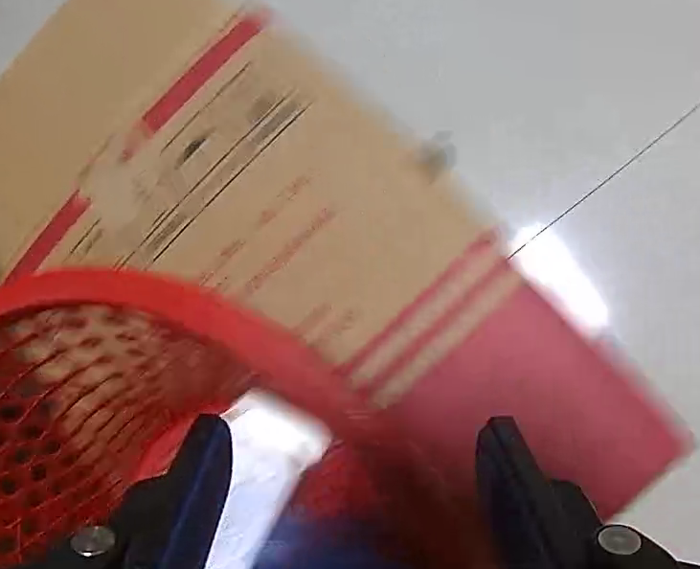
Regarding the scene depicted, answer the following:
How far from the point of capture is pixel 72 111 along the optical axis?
0.358 metres

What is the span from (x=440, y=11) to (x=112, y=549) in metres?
0.307

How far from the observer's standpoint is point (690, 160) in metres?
0.252

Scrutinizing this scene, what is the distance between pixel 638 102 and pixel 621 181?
0.044 m

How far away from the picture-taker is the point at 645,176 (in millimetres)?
258

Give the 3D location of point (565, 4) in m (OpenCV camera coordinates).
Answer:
(0.118, -0.151, 0.278)

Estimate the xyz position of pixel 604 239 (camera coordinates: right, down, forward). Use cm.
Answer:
(12.1, -2.1, 26.1)

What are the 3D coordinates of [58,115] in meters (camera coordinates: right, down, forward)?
(-0.202, -0.116, 0.361)

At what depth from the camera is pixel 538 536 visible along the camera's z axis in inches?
3.28

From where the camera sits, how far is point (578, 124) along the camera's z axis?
27.1cm

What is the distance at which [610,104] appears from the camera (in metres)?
0.266

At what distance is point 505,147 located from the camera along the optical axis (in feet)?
0.920

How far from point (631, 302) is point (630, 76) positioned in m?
0.116

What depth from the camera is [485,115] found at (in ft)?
0.936

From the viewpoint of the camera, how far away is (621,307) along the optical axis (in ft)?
0.835
